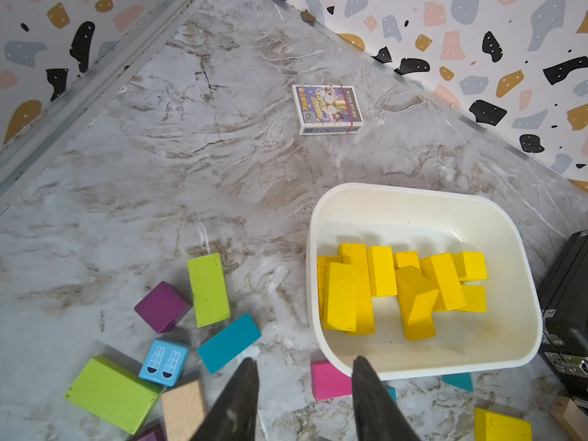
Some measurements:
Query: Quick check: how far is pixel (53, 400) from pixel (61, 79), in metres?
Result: 0.319 metres.
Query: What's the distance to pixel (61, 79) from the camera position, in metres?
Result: 0.311 metres.
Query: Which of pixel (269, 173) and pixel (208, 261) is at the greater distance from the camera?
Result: Pixel (269, 173).
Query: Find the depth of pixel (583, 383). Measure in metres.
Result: 0.254 metres.
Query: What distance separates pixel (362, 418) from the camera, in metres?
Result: 0.072 metres.
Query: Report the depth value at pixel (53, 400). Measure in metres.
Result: 0.199 metres.
